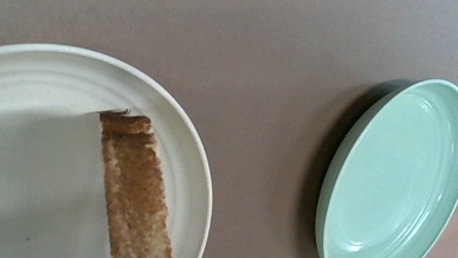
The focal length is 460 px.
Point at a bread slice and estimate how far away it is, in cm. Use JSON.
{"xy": [136, 204], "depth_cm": 11.9}
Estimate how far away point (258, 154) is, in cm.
32.5
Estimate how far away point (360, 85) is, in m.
0.358
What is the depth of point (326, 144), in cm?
36.0
